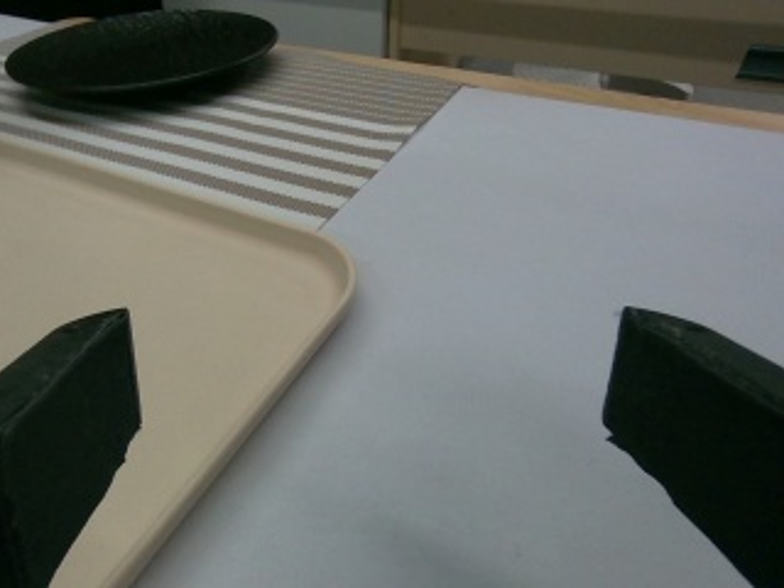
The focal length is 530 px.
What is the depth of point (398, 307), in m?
0.207
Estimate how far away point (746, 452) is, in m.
0.071
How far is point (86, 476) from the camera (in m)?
0.075
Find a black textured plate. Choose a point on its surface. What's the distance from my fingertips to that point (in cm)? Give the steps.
Where the fingertips would meet: pixel (366, 334), depth: about 11.2 cm
Black textured plate: pixel (165, 47), depth: about 44.9 cm
Forward = object depth - fingertip depth = 44.9 - 11.2 = 33.7 cm
Right of the fingertips: about -14.3 cm
Down from the fingertips: about -21.8 cm
Total distance = sqrt(forward^2 + right^2 + down^2) = sqrt(33.7^2 + (-14.3)^2 + (-21.8)^2) = 42.6 cm
